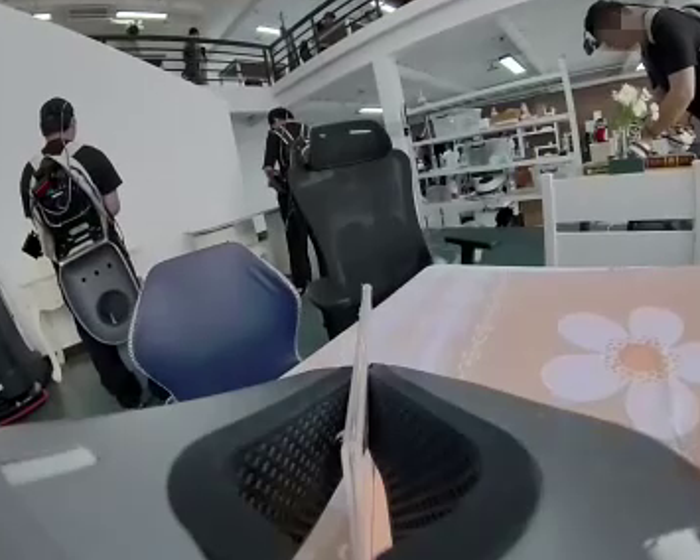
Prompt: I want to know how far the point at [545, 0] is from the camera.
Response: 68.0 in

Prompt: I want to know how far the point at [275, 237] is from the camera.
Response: 124.7 in

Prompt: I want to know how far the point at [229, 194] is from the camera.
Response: 114.4 in

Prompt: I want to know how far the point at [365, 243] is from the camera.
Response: 45.3 in

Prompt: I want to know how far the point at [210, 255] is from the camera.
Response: 31.6 in

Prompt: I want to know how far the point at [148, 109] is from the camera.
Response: 85.4 in

